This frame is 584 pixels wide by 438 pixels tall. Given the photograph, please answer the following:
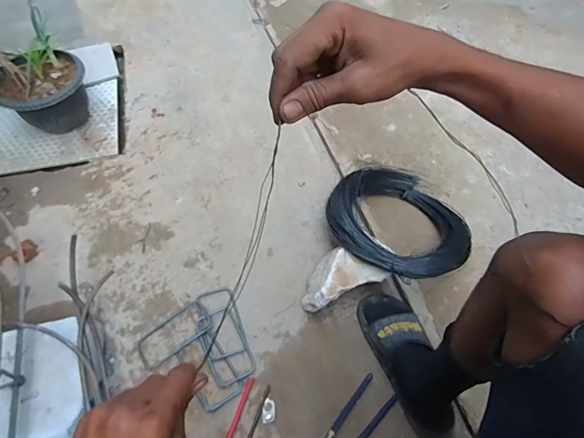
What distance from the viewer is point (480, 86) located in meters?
0.284

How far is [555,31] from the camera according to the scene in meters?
1.278

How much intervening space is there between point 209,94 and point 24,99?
1.506 feet

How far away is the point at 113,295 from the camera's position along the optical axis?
819 millimetres

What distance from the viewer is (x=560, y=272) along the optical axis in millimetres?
317

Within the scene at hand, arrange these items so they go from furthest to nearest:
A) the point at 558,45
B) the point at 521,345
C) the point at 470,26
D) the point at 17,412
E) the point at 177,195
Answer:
the point at 470,26 → the point at 558,45 → the point at 177,195 → the point at 17,412 → the point at 521,345

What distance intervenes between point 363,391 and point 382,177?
457 mm

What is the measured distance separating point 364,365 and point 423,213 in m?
0.384

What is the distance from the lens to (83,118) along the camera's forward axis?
3.504 feet

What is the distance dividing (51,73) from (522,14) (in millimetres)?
1533

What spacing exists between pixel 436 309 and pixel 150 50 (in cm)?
119.1

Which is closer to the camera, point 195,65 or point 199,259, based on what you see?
point 199,259

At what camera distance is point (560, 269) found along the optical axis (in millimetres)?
319

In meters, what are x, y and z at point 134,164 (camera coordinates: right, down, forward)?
(-0.409, -0.143, 1.021)

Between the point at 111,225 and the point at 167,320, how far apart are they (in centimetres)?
28.7

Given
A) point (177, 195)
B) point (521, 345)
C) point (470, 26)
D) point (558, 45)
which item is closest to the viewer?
point (521, 345)

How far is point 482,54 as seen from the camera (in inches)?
11.10

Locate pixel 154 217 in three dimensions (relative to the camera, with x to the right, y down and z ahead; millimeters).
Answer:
(-326, -3, 927)

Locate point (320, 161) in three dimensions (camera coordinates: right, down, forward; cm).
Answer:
(7.6, -15.4, 102.1)

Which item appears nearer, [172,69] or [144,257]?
[144,257]

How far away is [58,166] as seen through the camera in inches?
40.07

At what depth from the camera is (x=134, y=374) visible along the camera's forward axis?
72.7 centimetres

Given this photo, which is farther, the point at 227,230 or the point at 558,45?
the point at 558,45
